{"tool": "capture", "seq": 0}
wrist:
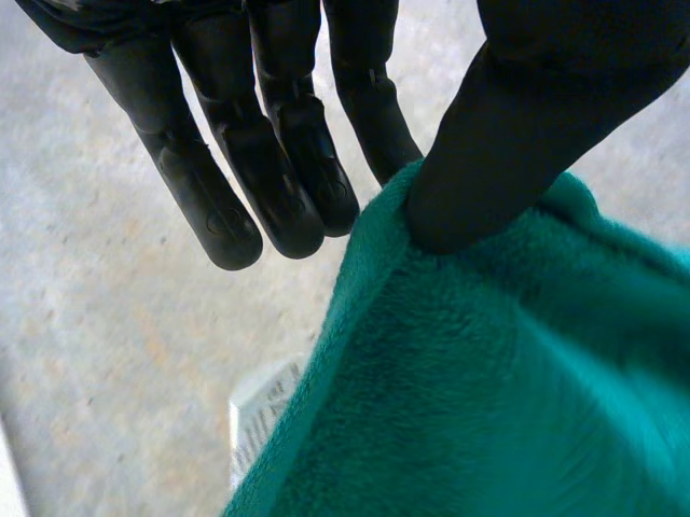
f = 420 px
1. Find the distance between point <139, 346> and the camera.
roughly 607 millimeters
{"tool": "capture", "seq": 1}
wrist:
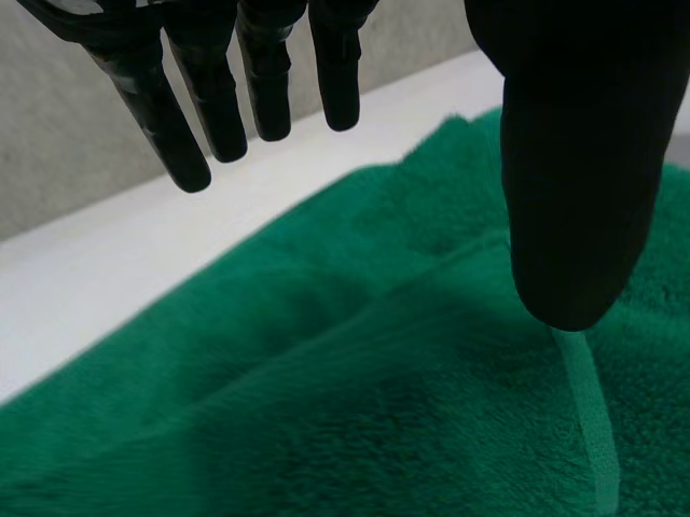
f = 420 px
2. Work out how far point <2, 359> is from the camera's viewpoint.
roughly 315 millimeters
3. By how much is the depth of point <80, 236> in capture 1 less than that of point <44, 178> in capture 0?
148 millimeters
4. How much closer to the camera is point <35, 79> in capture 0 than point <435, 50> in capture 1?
155 millimeters
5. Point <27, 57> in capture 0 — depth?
roughly 698 millimeters
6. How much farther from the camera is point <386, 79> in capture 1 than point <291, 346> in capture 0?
181 millimeters
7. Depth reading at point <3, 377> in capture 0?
roughly 577 millimeters
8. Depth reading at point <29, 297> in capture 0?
roughly 608 millimeters
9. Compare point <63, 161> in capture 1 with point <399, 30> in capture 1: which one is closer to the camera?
point <63, 161> in capture 1
